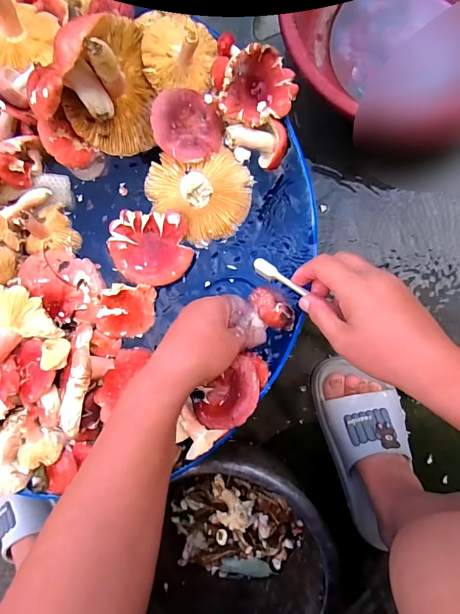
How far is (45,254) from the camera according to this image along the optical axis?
1.297 ft

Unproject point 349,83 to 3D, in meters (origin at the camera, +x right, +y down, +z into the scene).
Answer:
(0.180, -0.336, 0.550)

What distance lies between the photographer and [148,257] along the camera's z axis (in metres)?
0.391

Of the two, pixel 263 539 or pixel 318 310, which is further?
pixel 263 539

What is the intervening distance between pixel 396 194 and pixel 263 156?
10.67 inches

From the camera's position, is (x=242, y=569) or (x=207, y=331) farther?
(x=242, y=569)

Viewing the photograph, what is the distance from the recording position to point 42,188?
1.333 feet

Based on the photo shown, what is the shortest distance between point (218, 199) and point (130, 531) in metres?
0.302

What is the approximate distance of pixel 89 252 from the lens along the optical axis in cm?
40.9

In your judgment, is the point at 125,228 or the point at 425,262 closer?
the point at 125,228

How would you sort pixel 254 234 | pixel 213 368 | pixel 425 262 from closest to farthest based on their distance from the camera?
pixel 213 368
pixel 254 234
pixel 425 262

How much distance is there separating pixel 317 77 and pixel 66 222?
348mm

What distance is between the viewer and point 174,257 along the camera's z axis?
1.266ft

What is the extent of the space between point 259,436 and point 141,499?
0.343m

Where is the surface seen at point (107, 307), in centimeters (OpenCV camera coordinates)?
(-13.0, 0.1, 38.9)

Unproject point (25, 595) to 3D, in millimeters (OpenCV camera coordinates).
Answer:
(-126, 177, 225)

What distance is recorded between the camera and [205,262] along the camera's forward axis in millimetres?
389

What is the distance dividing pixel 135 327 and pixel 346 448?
1.089 feet

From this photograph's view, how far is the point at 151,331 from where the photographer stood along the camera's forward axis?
403mm

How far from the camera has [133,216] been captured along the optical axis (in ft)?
1.251

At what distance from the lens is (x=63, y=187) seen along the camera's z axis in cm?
40.8

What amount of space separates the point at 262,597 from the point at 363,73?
793 millimetres

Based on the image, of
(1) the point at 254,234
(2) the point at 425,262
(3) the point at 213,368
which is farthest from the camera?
(2) the point at 425,262
